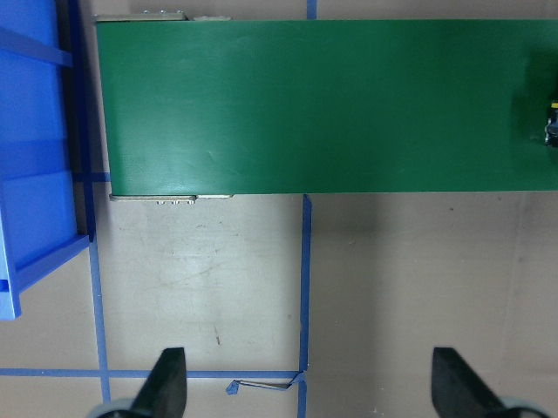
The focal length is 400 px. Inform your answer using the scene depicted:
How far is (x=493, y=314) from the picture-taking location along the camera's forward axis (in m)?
0.47

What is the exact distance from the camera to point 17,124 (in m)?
0.34

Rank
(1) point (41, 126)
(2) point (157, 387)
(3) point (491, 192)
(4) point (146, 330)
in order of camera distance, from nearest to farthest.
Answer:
1. (2) point (157, 387)
2. (1) point (41, 126)
3. (3) point (491, 192)
4. (4) point (146, 330)

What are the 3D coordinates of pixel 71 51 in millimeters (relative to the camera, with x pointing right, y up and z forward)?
(-215, 163, 412)

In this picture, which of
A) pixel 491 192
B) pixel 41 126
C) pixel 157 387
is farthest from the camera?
pixel 491 192

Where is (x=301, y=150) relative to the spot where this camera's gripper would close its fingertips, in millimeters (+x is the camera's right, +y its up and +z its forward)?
(6, 113, 207)

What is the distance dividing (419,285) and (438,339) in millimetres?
73

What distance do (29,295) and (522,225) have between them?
56.8 centimetres

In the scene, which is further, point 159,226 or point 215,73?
point 159,226

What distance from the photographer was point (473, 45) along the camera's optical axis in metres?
0.35

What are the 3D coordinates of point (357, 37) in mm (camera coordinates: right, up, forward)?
(65, 150, 349)

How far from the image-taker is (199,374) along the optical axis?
0.49 meters

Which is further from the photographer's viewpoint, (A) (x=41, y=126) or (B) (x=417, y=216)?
(B) (x=417, y=216)

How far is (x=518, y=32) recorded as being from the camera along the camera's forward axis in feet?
1.14

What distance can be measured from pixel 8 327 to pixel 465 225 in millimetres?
541

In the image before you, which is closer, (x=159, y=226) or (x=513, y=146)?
(x=513, y=146)

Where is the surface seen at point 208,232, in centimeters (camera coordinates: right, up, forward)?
(-8.1, -2.5, 45.2)

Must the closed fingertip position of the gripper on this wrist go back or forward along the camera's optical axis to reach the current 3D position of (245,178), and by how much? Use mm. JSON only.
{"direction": "forward", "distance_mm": 211}

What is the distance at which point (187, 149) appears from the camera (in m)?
0.37

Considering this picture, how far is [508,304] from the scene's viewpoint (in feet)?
1.55

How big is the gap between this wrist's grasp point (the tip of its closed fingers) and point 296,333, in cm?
32.8

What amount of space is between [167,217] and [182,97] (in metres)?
0.15

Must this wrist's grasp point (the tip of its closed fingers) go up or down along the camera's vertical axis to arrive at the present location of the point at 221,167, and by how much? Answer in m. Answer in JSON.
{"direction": "up", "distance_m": 0.097}

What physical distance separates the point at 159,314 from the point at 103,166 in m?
0.18

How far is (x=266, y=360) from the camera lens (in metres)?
0.48

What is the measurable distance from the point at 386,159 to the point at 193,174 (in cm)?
17.7

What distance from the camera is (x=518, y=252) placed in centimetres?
46.0
